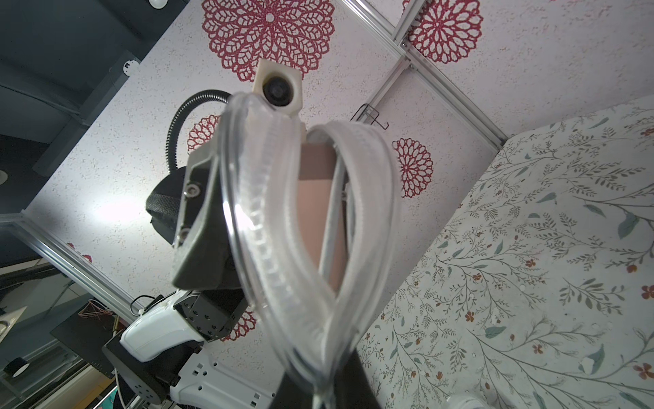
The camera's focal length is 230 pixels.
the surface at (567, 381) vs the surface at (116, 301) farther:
The surface at (116, 301)
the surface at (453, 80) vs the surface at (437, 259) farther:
The surface at (453, 80)
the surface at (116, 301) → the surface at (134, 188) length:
297 millimetres
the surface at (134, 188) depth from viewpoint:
649 millimetres
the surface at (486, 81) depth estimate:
597 millimetres
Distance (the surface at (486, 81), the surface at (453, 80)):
91 millimetres
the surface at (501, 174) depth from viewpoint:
569 millimetres
